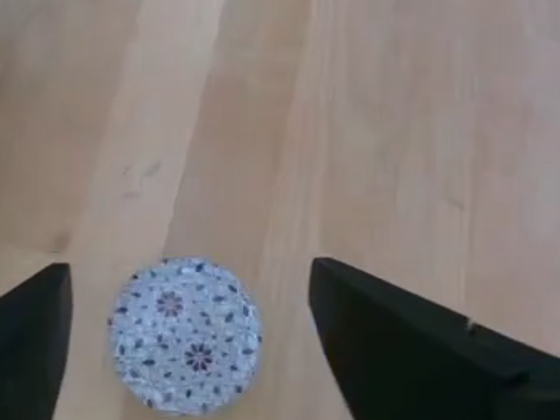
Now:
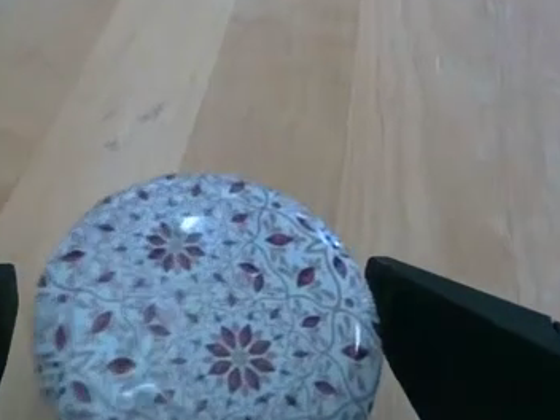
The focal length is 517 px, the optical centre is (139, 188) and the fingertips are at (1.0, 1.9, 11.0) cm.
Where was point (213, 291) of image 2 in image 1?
[187, 327]
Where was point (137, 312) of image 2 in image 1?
[154, 338]
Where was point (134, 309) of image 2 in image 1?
[152, 337]
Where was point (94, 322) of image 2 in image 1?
[135, 343]
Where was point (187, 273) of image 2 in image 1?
[175, 318]
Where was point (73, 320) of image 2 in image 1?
[126, 343]
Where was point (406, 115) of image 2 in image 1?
[318, 164]
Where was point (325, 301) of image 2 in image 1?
[237, 329]
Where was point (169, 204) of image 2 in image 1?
[166, 280]
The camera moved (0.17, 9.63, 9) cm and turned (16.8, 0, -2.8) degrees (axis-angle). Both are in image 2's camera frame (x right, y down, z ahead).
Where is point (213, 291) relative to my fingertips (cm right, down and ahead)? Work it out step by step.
Same point in image 1: (187, 327)
Lens distortion: small
With the camera's turn undone = (187, 327) rotated by (-16.8, 0, 2.8) degrees = (182, 512)
Parallax in y = 512 - 291 = 221 px
Pixels from centre = 512 - 188 = 324 px
Depth = (focal length * move down - pixels from centre * move ahead) / parallax = (517 * 9.63 - 324 * 9) / 221 = (4978.71 - 2916) / 221 = 2062.71 / 221 = 9.3 cm
Right of the camera = (x - centre x) * depth / focal length = (213 - 139) * 9.3 / 517 = 1.3 cm
Down from the camera = (y - centre y) * depth / focal length = (291 - 188) * 9.3 / 517 = 1.9 cm
Offset = (right, down, depth) - fingertips = (1.3, 1.9, 9.3) - (1.0, 1.9, 11.0) = (0.3, 0.0, -1.7) cm
If I closed now, would that point be between the fingertips? yes
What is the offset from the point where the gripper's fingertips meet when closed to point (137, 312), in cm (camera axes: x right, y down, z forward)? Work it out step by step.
Same point in image 1: (154, 338)
Lens distortion: small
With the camera's turn undone = (154, 338) rotated by (-16.8, 0, 2.8) degrees = (144, 524)
Parallax in y = 524 - 312 = 212 px
Pixels from centre = 524 - 188 = 336 px
Depth = (focal length * move down - pixels from centre * move ahead) / parallax = (517 * 9.63 - 336 * 9) / 212 = (4978.71 - 3024) / 212 = 1954.71 / 212 = 9.2 cm
Right of the camera = (x - centre x) * depth / focal length = (137 - 139) * 9.2 / 517 = 0.0 cm
Down from the camera = (y - centre y) * depth / focal length = (312 - 188) * 9.2 / 517 = 2.2 cm
Offset = (right, down, depth) - fingertips = (0.0, 2.2, 9.2) - (1.0, 1.9, 11.0) = (-1.0, 0.3, -1.8) cm
If I closed now, would that point be between the fingertips? yes
